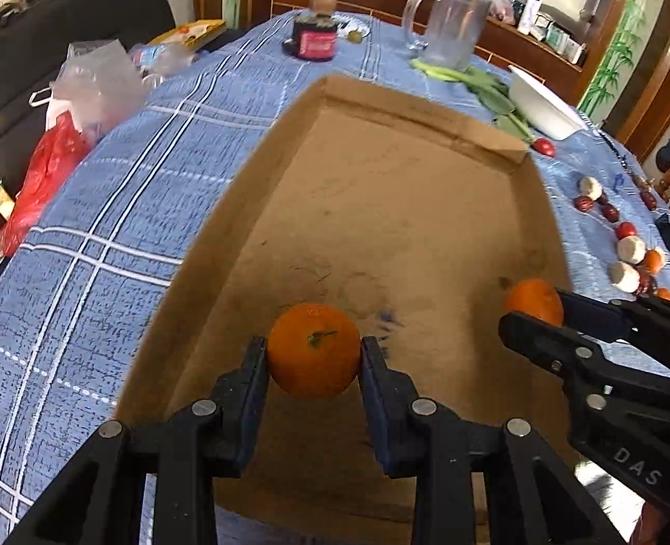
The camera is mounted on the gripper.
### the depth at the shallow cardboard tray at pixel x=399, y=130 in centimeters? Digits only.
27.0

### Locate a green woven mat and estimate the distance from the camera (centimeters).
no green woven mat in view

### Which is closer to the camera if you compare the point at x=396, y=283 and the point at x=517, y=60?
point at x=396, y=283

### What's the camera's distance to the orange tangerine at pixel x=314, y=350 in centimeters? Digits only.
10.2

